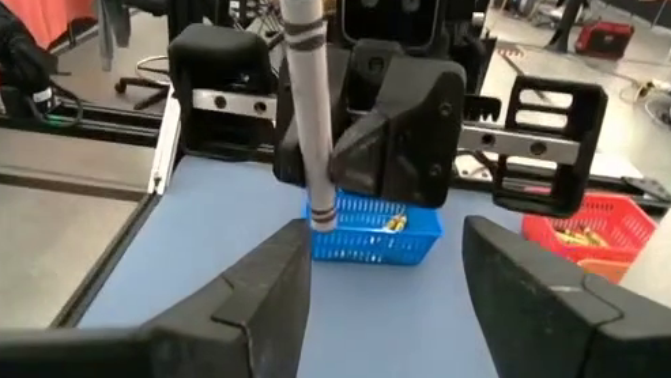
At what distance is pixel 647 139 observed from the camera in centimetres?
299.7

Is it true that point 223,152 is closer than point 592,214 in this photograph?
Yes

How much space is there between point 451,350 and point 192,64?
0.35m

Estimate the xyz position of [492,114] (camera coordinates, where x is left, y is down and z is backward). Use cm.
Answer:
(-6.8, -3.2, -19.0)

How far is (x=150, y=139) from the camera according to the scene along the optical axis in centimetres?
64.4

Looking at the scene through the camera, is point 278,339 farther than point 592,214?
No

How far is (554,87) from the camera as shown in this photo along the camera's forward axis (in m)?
0.17

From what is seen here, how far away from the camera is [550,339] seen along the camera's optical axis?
0.07 m

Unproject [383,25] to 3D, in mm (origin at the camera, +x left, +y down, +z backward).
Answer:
(-22, -76, -203)

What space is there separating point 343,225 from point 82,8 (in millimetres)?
3137

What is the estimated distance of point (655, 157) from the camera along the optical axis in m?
2.78

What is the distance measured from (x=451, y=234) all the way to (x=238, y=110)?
425 millimetres

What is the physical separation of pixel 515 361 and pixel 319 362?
34.2 cm

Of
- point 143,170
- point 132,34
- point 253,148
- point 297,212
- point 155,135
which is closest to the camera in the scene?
point 253,148

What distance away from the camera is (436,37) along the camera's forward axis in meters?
0.20

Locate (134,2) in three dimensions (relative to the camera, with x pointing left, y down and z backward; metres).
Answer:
(0.983, -0.915, -2.139)

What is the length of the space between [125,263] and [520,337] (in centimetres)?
46.5

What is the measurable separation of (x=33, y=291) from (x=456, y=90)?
5.252ft

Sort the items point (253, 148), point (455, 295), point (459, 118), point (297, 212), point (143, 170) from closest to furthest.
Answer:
point (459, 118), point (253, 148), point (455, 295), point (297, 212), point (143, 170)

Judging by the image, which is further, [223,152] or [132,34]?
[132,34]

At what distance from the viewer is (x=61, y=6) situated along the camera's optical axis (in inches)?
105.93

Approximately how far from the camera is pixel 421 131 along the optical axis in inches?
6.63

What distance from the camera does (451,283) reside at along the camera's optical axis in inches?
19.68
